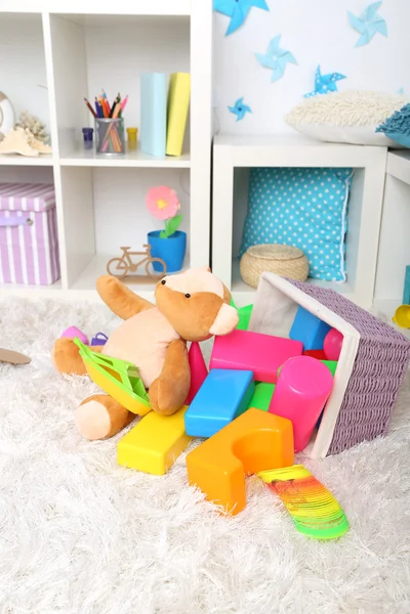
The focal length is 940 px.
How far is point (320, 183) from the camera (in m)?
2.54
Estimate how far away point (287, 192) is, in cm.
258.0
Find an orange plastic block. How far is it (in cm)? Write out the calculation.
Pixel: (240, 456)
Edge pixels: (199, 487), (289, 420)
Size in pixels = √((289 − 199)² + (487 − 420)²) = 112 px
Actual size ≈ 19.4 cm
Distance from the camera = focal length × actual size / size in pixels = 940 × 19.4 / 112 = 162.8 cm
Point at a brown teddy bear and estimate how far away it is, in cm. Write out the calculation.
Pixel: (151, 343)
Edge pixels: (75, 421), (216, 277)
Size in pixels = √((216 − 75)² + (421 − 277)²) = 202 px
Actual size ≈ 38.9 cm
Distance from the camera = focal length × actual size / size in pixels = 940 × 38.9 / 202 = 181.0 cm
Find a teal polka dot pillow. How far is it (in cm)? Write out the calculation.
Pixel: (301, 215)
Edge pixels: (250, 172), (343, 251)
Size in pixels = √((343 − 250)² + (251 − 172)²) = 122 px
Actual size ≈ 33.8 cm
Distance from the camera = focal length × actual size / size in pixels = 940 × 33.8 / 122 = 260.4 cm
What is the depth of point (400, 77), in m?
2.65
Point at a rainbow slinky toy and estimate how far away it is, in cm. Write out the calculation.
Pixel: (308, 501)
Edge pixels: (274, 469), (340, 535)
Size in pixels = √((340 − 274)² + (535 − 469)²) = 93 px
Actual size ≈ 15.7 cm
Distance from the camera = focal length × actual size / size in pixels = 940 × 15.7 / 93 = 158.7 cm
